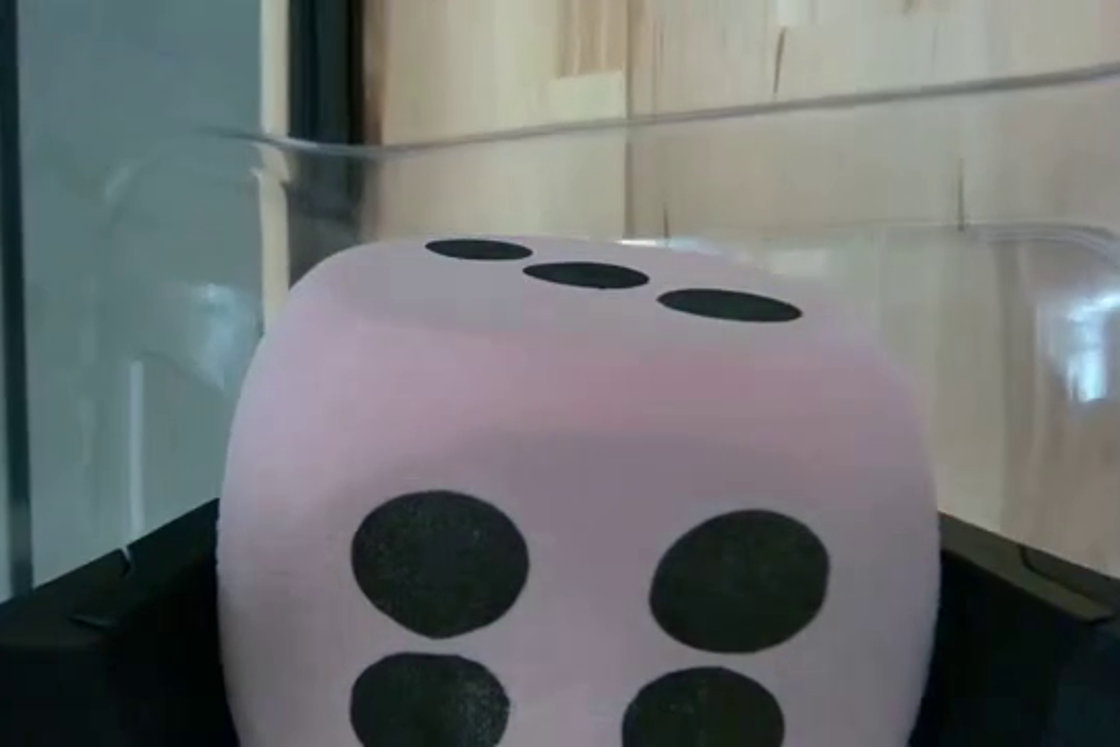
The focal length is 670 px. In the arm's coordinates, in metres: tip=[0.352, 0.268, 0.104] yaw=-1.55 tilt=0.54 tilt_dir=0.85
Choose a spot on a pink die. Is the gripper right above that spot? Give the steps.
Pink die: pixel (579, 511)
Going straight down, the gripper lands at: (555, 497)
Error right in the picture ~ 0.018 m
Error up in the picture ~ 0.008 m, ignoring height (the point only appears below the landing spot because of the viewpoint)
Picture right, in the arm's axes = (cos(yaw), sin(yaw)) = (cos(-1.55), sin(-1.55)) = (0.021, -1.000)
Picture up, in the arm's axes = (-sin(yaw), cos(yaw)) = (1.000, 0.021)
Move = error right * picture right + error up * picture up = 0.018 * (0.021, -1.000) + 0.008 * (1.000, 0.021) = (0.008, -0.018) m
Target = tip + move = (0.352, 0.268) + (0.008, -0.018) = (0.360, 0.250) m
Length of the move = sqrt(0.008**2 + (-0.018)**2) = 0.01970 m
Lined up (within 0.02 m)? 0.01970 < 0.02, so yes
